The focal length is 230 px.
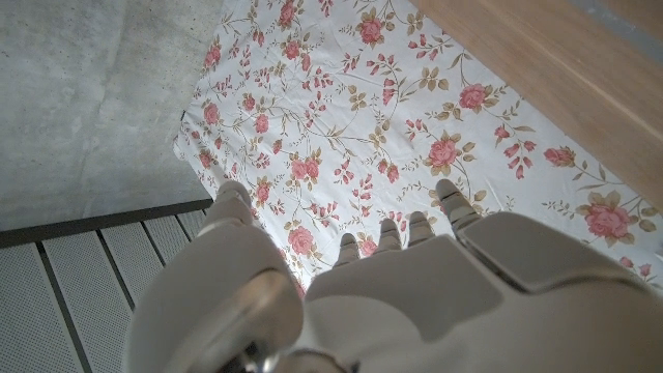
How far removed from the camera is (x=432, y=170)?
1.736 ft

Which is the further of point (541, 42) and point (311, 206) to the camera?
point (311, 206)

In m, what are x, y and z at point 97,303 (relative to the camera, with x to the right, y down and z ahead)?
(-1.028, 0.459, 1.037)

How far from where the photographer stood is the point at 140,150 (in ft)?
3.73

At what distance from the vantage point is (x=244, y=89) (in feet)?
2.63

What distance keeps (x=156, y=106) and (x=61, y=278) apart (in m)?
0.81

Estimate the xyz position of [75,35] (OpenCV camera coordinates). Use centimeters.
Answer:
(-77.3, -44.2, 71.0)

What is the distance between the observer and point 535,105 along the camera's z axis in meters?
0.43

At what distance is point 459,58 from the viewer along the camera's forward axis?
0.49 meters

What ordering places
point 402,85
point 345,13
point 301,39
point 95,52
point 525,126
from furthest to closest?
point 95,52 > point 301,39 > point 345,13 > point 402,85 > point 525,126

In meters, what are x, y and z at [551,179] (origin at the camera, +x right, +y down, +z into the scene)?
(0.428, -0.021, 0.438)

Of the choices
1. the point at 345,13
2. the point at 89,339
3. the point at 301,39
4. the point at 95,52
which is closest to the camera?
the point at 345,13

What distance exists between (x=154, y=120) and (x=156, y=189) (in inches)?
19.11

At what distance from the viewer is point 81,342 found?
3.068ft

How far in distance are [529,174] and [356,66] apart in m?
0.44

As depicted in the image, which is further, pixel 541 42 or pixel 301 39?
pixel 301 39

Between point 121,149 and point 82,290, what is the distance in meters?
0.60

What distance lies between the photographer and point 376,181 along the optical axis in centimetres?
59.2

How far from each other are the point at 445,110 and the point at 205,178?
86.9 centimetres

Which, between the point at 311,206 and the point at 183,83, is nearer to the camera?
the point at 311,206

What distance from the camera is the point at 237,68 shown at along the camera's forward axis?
2.669ft

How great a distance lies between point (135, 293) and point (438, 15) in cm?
156.5

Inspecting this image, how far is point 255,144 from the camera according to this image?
0.79m
